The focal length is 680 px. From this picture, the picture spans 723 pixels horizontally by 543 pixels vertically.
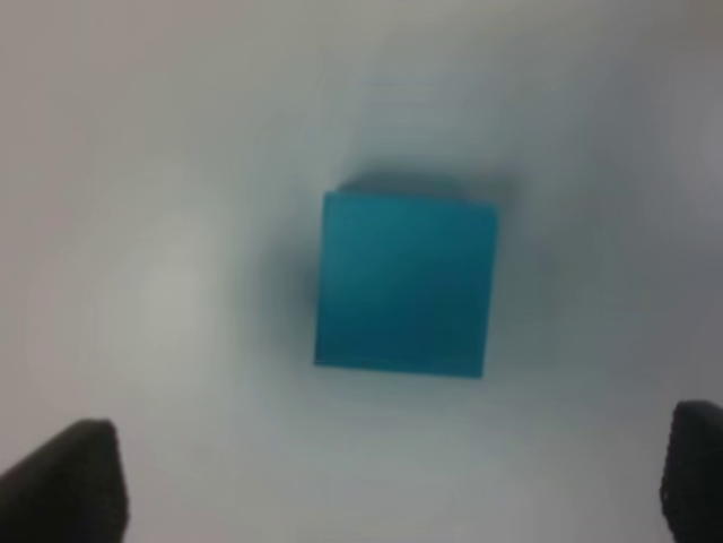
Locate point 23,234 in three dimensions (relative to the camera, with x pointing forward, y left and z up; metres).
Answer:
(0.175, 0.086, 0.011)

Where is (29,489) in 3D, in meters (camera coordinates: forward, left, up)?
(0.093, 0.044, -0.029)

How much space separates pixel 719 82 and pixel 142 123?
141 mm

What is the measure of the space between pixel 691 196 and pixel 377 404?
0.308 ft

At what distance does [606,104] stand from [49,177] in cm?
13.9

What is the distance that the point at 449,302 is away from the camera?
5.63 inches

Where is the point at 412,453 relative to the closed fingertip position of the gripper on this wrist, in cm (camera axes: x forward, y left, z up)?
(6.0, -0.9, -1.6)

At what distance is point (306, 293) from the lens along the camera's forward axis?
0.575 feet

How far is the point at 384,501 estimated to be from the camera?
0.18 metres

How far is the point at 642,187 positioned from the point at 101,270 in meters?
0.14

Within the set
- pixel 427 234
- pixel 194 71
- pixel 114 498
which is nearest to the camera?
pixel 114 498

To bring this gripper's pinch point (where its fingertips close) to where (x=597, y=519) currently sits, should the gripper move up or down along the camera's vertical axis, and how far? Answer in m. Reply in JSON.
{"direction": "down", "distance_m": 0.033}

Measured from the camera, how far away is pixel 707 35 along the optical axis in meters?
0.16

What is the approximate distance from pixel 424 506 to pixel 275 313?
0.211 ft

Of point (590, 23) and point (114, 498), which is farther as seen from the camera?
point (590, 23)

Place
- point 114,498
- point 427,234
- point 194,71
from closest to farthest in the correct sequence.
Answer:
point 114,498, point 427,234, point 194,71

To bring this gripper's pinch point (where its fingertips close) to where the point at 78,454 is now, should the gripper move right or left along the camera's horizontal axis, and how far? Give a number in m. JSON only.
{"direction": "left", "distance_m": 0.047}

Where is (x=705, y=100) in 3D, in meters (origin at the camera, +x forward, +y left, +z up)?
(0.166, -0.084, 0.042)

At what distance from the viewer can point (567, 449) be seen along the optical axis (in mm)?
178

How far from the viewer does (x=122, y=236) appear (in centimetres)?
17.5

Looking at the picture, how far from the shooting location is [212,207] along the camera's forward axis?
17.3 centimetres

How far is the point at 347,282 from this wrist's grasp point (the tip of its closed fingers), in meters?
0.04

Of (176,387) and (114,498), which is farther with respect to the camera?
(176,387)

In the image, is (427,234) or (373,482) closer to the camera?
(427,234)

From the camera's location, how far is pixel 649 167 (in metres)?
0.17

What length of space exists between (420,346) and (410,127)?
5.8cm

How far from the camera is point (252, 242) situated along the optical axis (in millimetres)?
174
